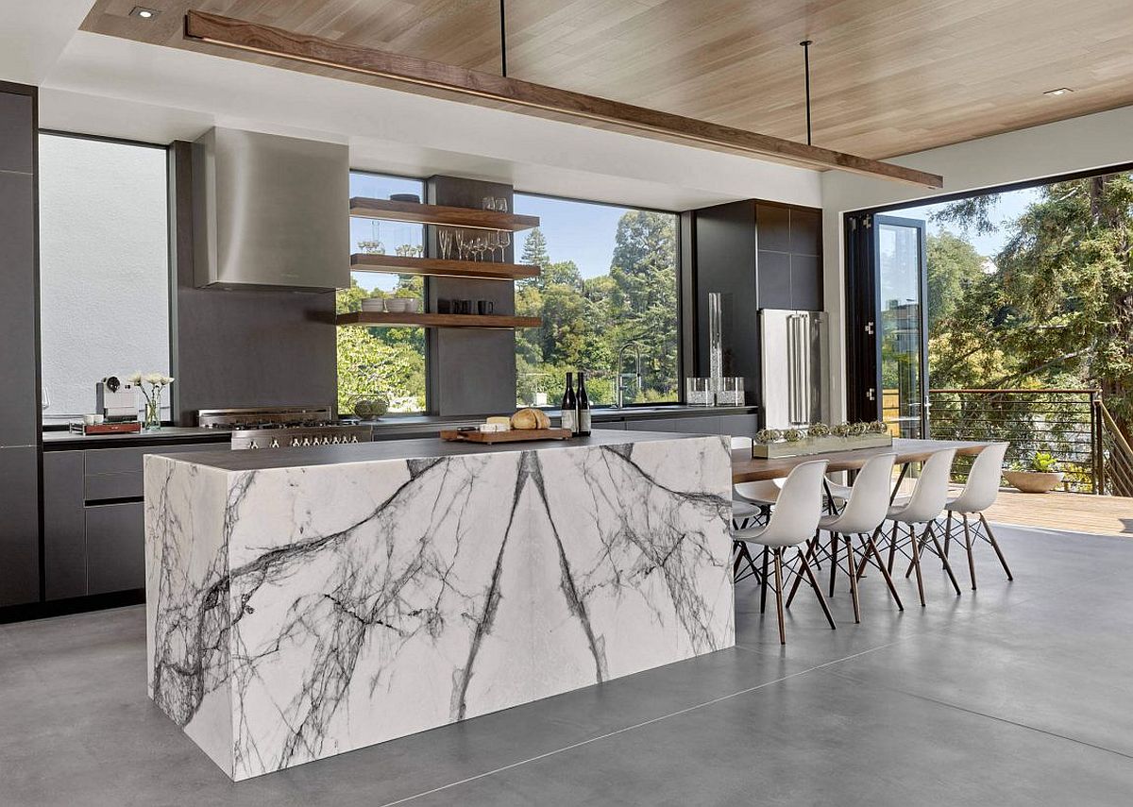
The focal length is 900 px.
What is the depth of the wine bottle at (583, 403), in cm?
380.8
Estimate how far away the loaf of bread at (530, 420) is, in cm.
362.1
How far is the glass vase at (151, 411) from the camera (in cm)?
516.0
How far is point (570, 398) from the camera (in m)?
3.816
